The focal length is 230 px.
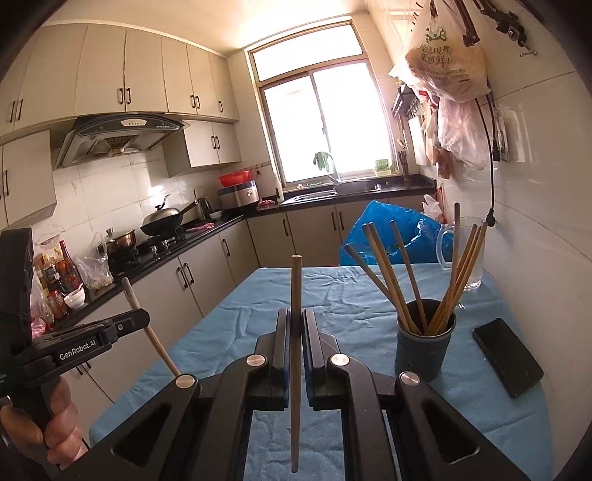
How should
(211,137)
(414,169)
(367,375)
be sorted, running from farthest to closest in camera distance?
(211,137) > (414,169) > (367,375)

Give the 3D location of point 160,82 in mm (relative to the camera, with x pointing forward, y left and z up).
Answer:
(1059, 947, 1247)

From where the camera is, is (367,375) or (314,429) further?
(314,429)

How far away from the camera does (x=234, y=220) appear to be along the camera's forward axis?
1.661 metres

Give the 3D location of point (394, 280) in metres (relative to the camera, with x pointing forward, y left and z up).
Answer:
(0.255, -0.125, -0.029)

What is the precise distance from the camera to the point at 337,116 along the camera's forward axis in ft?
5.865

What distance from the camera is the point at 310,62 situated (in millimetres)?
1620

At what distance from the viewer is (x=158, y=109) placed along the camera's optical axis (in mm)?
1108

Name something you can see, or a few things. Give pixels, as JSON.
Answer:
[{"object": "clear glass jug", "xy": [478, 266]}, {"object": "black phone", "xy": [507, 355]}]

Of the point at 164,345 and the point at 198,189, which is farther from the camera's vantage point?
the point at 198,189

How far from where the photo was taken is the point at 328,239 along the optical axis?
5.325 feet

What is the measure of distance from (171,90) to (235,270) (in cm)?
149.9

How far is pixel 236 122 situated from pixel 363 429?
2511 millimetres

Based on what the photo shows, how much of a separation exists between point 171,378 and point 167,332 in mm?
833

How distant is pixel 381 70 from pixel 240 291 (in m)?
2.101

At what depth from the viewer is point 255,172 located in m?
2.182

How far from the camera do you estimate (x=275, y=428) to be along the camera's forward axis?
9.44 inches

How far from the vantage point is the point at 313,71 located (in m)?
1.645
